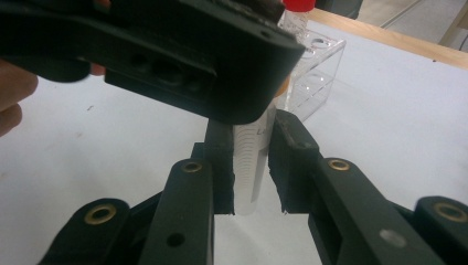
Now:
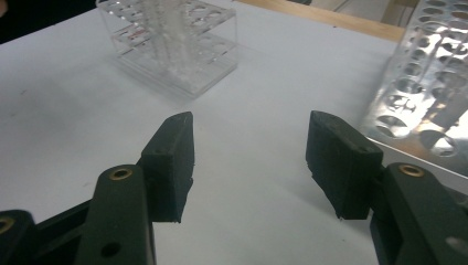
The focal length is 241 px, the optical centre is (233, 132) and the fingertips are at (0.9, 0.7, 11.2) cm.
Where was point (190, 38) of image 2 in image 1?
[299, 74]
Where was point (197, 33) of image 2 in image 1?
[305, 69]
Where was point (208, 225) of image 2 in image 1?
out of view
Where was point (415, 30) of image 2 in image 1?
out of view
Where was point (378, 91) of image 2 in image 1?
out of view
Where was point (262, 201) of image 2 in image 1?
out of view
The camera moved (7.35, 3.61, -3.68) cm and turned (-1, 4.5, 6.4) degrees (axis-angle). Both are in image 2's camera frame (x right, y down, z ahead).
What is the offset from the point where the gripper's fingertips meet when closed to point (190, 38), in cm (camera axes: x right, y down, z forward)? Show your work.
Same point in image 1: (299, 74)
Lens distortion: small
Corrected for the turn = (299, 74) rotated by (1, -4.5, -6.4) degrees = (272, 65)
Parallax in x = 272 - 190 = 82 px
Pixels from centre = 272 - 233 = 39 px
Depth = (focal length * move right - pixels from centre * move ahead) / parallax = (241 * 7.35 - 39 * (-3.68)) / 82 = (1771.35 - (-143.52)) / 82 = 1914.87 / 82 = 23.4 cm
Right of the camera = (x - centre x) * depth / focal length = (190 - 233) * 23.4 / 241 = -4.2 cm
Down from the camera = (y - centre y) * depth / focal length = (38 - 132) * 23.4 / 241 = -9.1 cm
Offset = (right, down, depth) - fingertips = (-4.2, -9.1, 23.4) - (0.9, 0.7, 11.2) = (-5.1, -9.8, 12.2) cm
Between the fingers? no
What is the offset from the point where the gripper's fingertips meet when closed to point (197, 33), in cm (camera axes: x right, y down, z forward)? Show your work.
Same point in image 1: (305, 69)
Lens distortion: small
Corrected for the turn = (305, 69) rotated by (1, -4.5, -6.4) degrees = (278, 59)
Parallax in x = 278 - 197 = 81 px
Pixels from centre = 278 - 233 = 45 px
Depth = (focal length * move right - pixels from centre * move ahead) / parallax = (241 * 7.35 - 45 * (-3.68)) / 81 = (1771.35 - (-165.6)) / 81 = 1936.95 / 81 = 23.9 cm
Right of the camera = (x - centre x) * depth / focal length = (197 - 233) * 23.9 / 241 = -3.6 cm
Down from the camera = (y - centre y) * depth / focal length = (33 - 132) * 23.9 / 241 = -9.8 cm
Offset = (right, down, depth) - fingertips = (-3.6, -9.8, 23.9) - (0.9, 0.7, 11.2) = (-4.5, -10.5, 12.7) cm
Between the fingers? no
